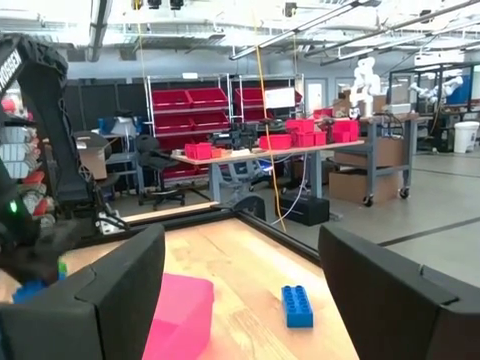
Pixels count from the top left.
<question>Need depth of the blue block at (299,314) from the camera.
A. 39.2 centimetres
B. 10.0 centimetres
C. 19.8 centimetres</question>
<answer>A</answer>
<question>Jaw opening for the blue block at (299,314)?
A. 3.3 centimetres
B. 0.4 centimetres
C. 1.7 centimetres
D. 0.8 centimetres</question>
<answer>A</answer>
